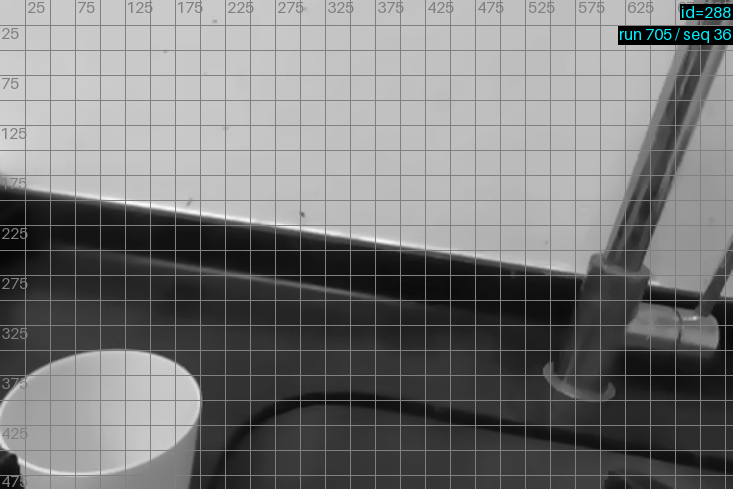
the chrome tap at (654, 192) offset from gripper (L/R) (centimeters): 19.8 right
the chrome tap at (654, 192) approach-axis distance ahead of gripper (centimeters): 27.0
